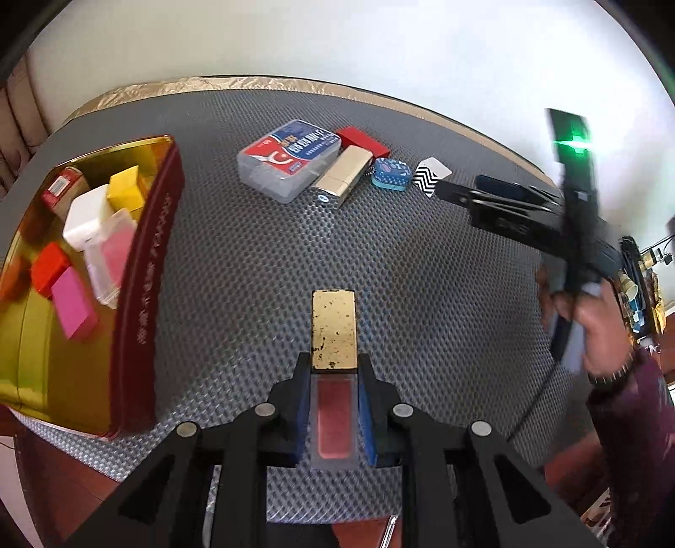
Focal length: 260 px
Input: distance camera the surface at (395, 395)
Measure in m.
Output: 0.089
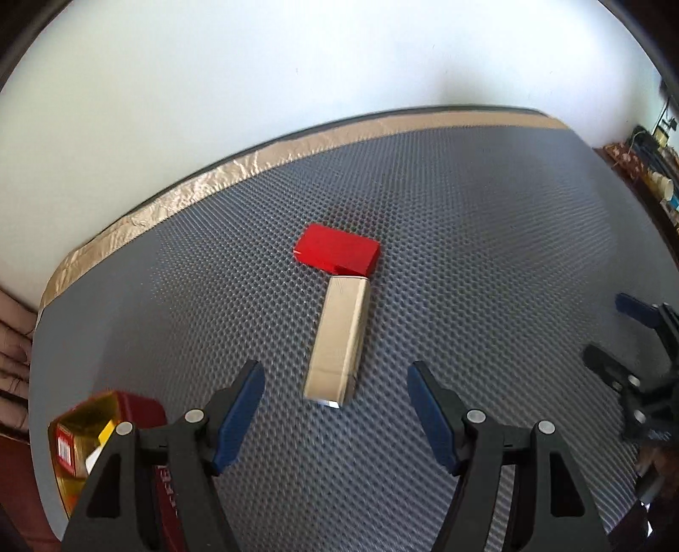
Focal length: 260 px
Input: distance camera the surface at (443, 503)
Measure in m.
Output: 0.097
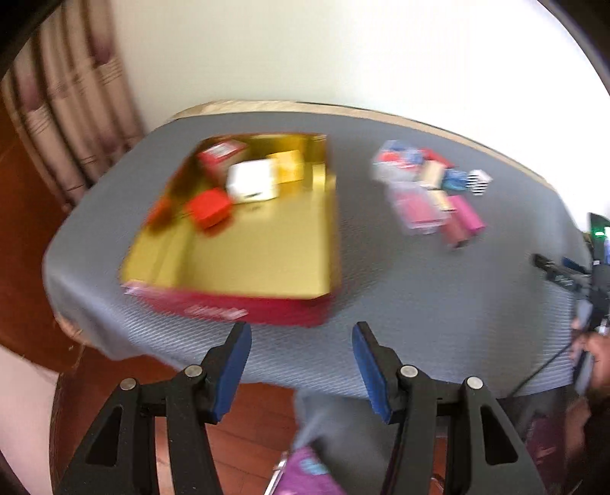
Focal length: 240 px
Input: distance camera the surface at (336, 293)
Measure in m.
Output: 0.200
